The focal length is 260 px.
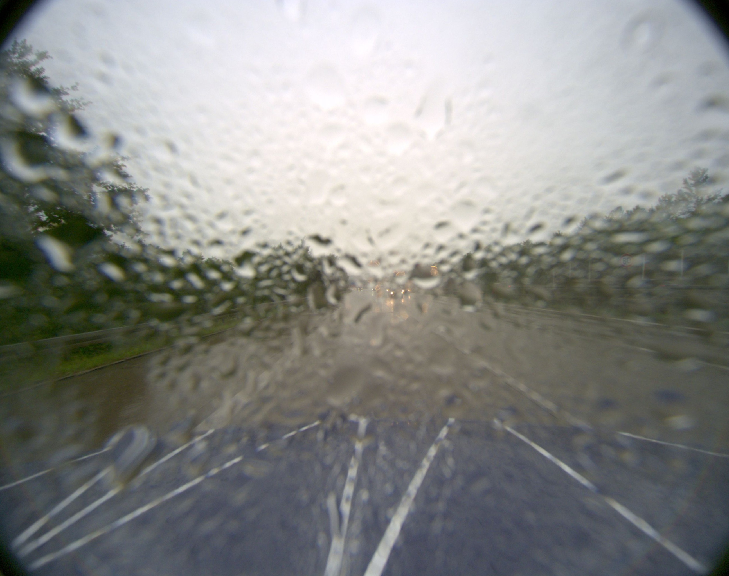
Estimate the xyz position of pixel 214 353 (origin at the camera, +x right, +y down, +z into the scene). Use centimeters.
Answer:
(-409, 169, 690)

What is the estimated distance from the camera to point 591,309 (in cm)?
1295

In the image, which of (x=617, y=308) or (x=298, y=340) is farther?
(x=617, y=308)

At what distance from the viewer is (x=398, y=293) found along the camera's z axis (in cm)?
3645

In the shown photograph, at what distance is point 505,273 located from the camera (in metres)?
66.8

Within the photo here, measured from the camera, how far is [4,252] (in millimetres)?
8459

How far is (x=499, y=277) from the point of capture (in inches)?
2746

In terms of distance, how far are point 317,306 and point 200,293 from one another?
97.2 ft

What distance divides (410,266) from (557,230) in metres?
36.4

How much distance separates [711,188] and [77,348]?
71.6m

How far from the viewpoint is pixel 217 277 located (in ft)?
153

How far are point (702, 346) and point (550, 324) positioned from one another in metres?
4.30

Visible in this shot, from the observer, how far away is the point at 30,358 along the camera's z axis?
4.67 metres

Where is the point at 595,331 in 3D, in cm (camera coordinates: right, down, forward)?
(722, 128, 805)

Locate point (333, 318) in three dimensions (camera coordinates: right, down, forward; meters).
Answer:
(-1.76, 1.48, 13.79)

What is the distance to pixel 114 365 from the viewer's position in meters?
5.71

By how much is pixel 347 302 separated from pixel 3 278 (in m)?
22.1

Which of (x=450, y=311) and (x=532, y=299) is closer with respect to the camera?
(x=450, y=311)

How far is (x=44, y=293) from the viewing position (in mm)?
8896

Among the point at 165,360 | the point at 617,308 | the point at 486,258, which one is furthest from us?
the point at 486,258

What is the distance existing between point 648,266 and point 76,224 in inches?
2059

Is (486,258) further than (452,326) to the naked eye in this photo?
Yes

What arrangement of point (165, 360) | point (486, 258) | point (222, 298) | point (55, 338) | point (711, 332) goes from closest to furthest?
point (165, 360), point (711, 332), point (55, 338), point (222, 298), point (486, 258)
